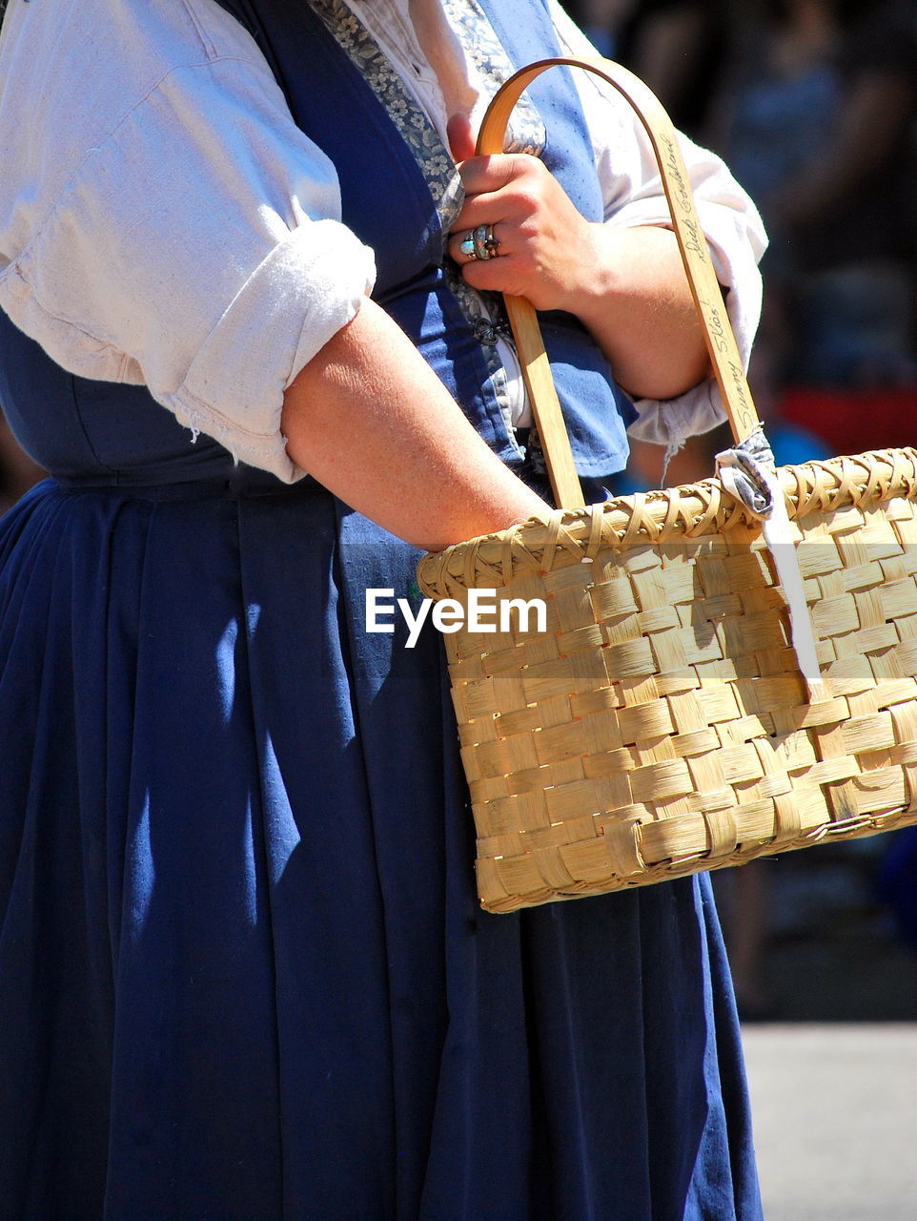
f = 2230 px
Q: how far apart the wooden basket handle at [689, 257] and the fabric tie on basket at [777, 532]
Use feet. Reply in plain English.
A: 0.7 feet or so.
